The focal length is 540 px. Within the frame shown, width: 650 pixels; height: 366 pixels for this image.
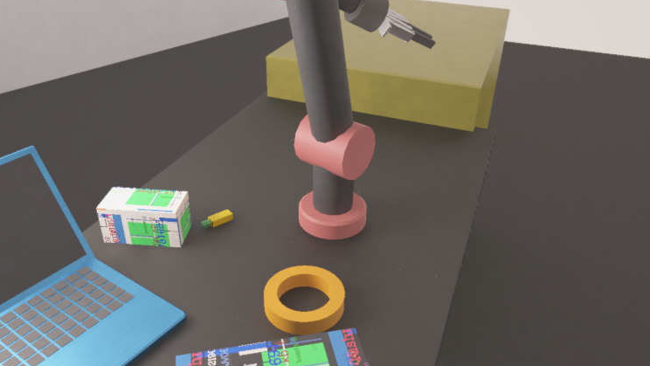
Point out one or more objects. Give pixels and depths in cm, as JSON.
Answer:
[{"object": "plug", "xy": [217, 218], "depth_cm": 91.6}, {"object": "box", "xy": [145, 217], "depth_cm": 84.2}, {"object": "laptop", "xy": [28, 291], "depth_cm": 75.1}]

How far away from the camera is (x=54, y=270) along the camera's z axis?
0.780 meters

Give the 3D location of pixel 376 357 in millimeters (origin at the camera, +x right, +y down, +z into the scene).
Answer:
(66, 221, 688)

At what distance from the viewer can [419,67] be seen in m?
1.302

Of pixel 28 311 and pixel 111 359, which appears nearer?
pixel 111 359

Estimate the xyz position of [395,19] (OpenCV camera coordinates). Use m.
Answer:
(0.123, -0.286, 0.942)

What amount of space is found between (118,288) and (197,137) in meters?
2.209

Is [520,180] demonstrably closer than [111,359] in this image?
No

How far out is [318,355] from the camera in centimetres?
60.6

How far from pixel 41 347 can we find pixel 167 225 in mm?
245

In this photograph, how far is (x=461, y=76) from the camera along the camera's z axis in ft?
4.122

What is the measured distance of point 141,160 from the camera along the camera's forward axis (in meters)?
2.679

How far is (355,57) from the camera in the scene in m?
1.360

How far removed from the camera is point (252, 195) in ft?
3.298

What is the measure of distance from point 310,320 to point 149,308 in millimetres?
221

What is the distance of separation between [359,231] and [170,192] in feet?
1.041

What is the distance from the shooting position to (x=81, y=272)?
0.793m
